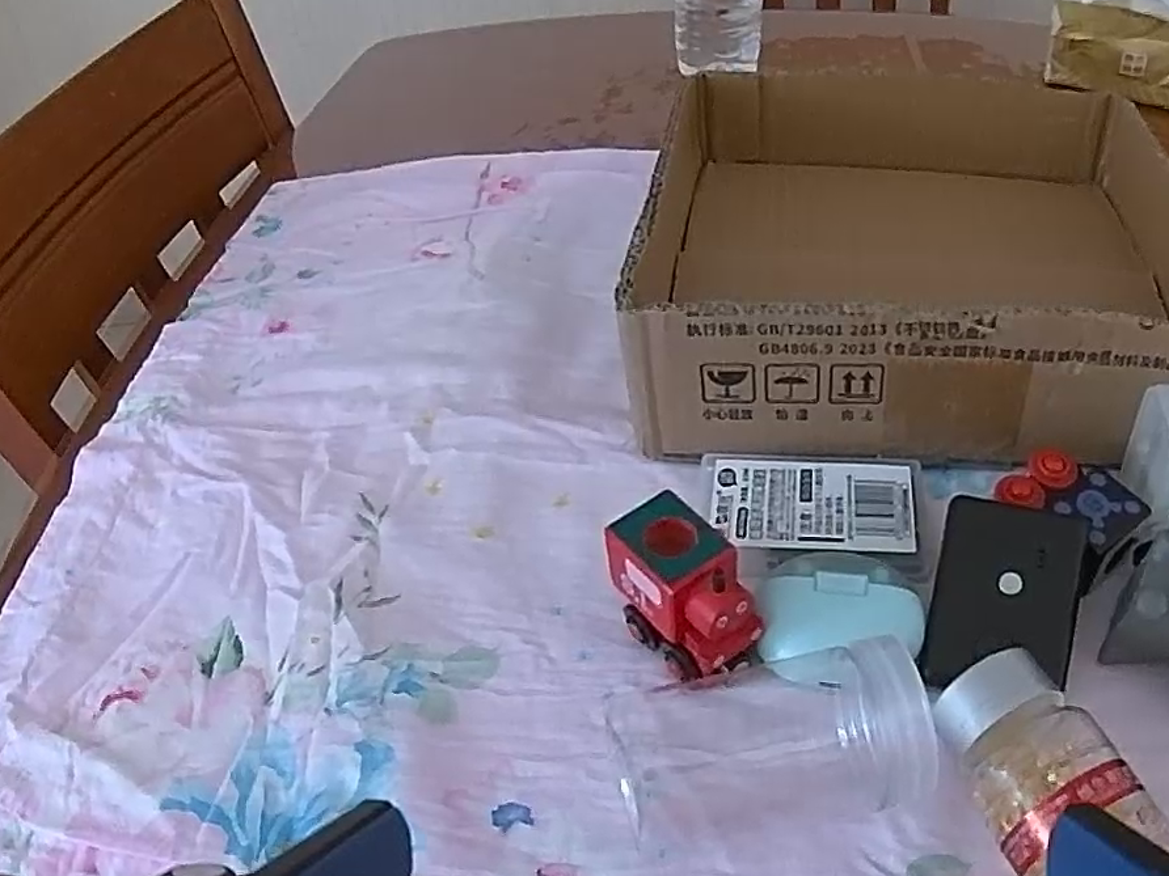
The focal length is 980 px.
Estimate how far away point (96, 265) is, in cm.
51.9
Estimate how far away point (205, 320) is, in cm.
47.3
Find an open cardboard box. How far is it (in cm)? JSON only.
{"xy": [940, 356], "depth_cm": 34.4}
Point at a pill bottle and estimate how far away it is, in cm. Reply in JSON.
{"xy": [1058, 769], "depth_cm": 26.1}
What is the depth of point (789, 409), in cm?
36.9
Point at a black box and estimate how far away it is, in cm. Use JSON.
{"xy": [1012, 592], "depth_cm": 32.2}
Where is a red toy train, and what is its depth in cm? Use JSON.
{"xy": [680, 585], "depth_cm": 29.8}
